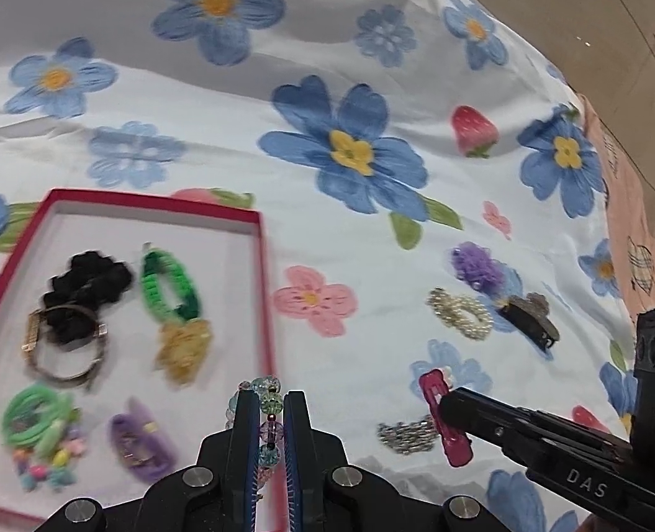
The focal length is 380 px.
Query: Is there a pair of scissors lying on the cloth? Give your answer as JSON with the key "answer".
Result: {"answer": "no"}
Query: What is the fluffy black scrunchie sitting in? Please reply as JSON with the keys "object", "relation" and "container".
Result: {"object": "black scrunchie", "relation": "in", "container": "red-rimmed tray"}
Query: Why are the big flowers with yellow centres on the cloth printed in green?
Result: They're blue, not green.
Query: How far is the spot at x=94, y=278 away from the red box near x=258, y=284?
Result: About 5.4 inches.
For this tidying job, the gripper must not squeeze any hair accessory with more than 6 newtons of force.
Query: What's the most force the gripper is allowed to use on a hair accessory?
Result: The gripper may use at most 6 newtons.
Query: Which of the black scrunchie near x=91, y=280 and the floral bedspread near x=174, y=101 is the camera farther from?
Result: The floral bedspread.
